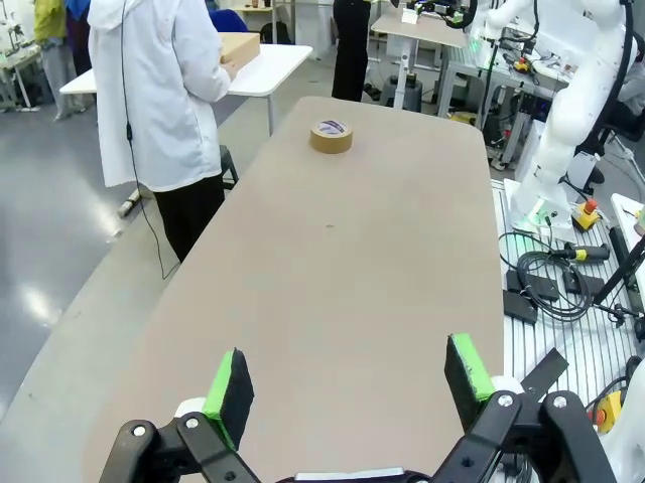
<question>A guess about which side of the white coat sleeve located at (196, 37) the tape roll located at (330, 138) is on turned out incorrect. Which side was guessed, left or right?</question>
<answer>left</answer>
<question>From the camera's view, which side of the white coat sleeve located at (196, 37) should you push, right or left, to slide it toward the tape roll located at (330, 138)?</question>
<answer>left</answer>
